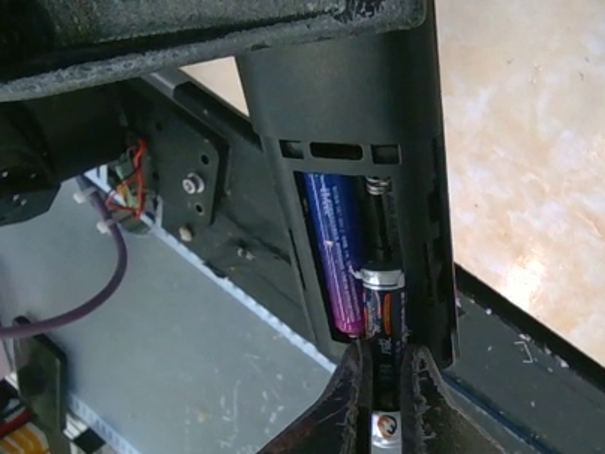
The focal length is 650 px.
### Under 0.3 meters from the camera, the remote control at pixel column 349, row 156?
Yes.

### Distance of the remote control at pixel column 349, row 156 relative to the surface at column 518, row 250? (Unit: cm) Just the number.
20.1

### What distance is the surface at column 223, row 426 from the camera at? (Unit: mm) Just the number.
571

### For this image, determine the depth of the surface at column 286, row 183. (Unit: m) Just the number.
0.135

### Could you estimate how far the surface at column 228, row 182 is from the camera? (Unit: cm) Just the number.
41.6

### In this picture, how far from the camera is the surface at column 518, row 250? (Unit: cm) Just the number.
30.0

